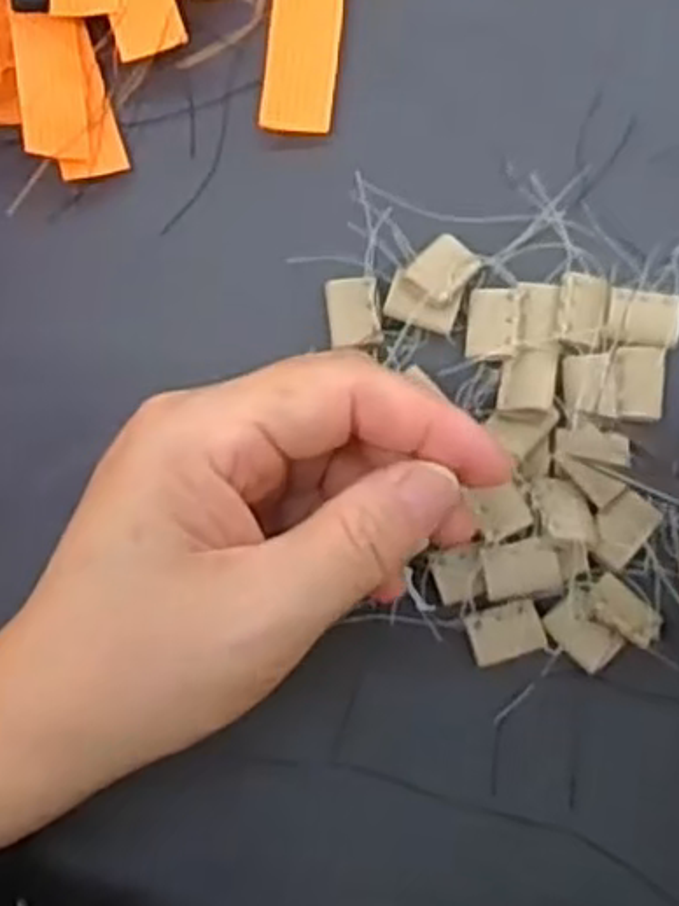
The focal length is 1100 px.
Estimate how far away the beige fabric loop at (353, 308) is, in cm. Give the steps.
Endpoints: (355, 277), (355, 348)
Physical span ~ 2.0 cm
Span in the image = 348 - 277 = 71 px
Depth = focal length * physical span / span in the image = 1100 * 2.0 / 71 = 31.0 cm
